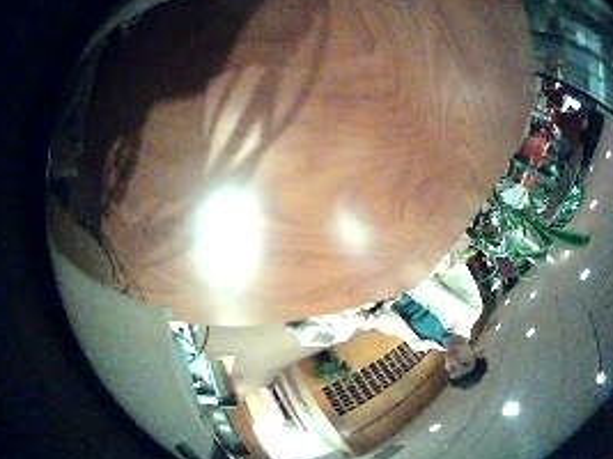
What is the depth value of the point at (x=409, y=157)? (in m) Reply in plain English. Estimated at 0.102 m.
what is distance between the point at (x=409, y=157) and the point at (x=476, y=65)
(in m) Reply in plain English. 0.114 m or so.
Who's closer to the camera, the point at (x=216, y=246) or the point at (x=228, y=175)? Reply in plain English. The point at (x=228, y=175) is closest.
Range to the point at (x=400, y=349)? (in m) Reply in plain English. Its depth is about 4.214 m.
